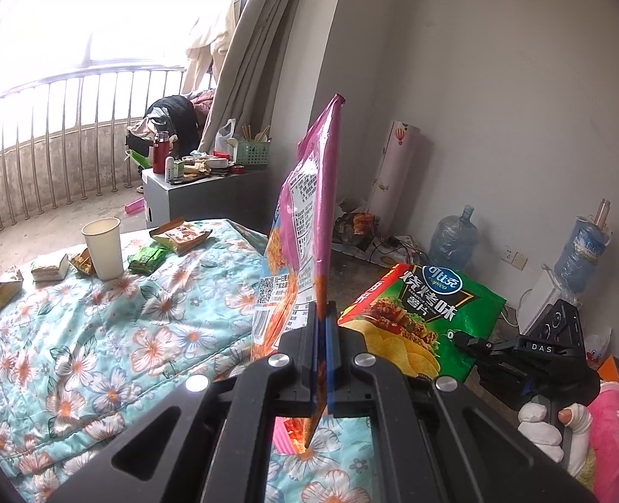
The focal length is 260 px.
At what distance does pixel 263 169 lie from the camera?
4.324 feet

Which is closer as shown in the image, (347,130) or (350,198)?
(347,130)

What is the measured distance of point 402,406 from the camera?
2.22 inches

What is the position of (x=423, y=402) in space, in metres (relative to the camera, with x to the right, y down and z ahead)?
(0.033, 0.045, 0.063)

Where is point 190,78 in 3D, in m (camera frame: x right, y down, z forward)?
(-1.017, -1.431, 1.664)

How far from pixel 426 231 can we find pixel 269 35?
5.070 ft

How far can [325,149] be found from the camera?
123 millimetres

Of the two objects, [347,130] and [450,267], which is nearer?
[450,267]

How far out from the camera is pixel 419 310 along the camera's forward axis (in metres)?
0.23

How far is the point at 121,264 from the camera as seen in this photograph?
354 mm

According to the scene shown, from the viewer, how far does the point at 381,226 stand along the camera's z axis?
5.102ft

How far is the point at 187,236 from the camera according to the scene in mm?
463

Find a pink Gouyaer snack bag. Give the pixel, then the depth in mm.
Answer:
[305, 213], 141 mm

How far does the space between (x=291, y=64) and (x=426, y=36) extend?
0.92 meters

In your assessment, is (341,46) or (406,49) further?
(406,49)

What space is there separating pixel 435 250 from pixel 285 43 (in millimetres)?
1470

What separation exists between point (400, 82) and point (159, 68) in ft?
6.19

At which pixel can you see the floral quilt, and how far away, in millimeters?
[108,337], 256 millimeters

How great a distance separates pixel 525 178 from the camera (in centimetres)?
108.0
